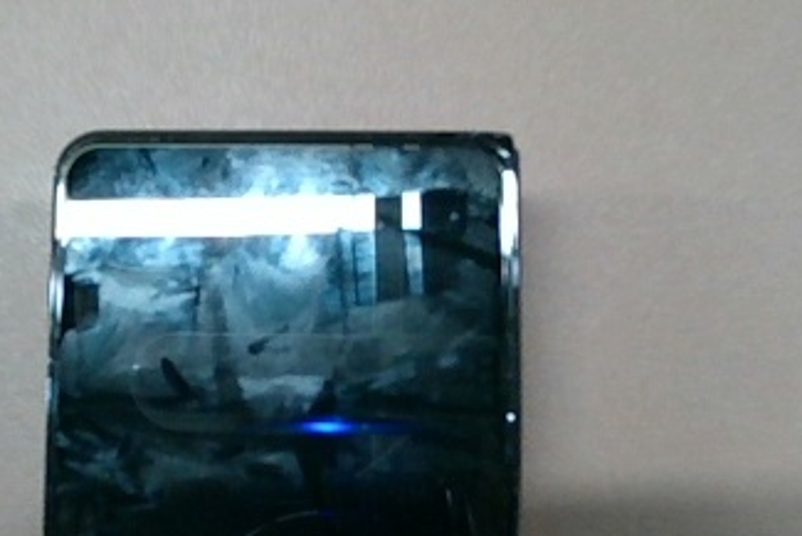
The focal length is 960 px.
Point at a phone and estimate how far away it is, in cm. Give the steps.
Position in the image: (285, 369)
Opposite edges: (48, 508), (517, 514)
Apparent size = sqrt((517 - 48)^2 + (514 - 508)^2) = 469 px
Real size ≈ 6.9 cm
Depth = focal length * real size / apparent size = 960 * 6.9 / 469 = 14.1 cm
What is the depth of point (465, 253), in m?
0.14
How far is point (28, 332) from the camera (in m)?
0.18
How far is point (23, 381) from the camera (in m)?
0.18
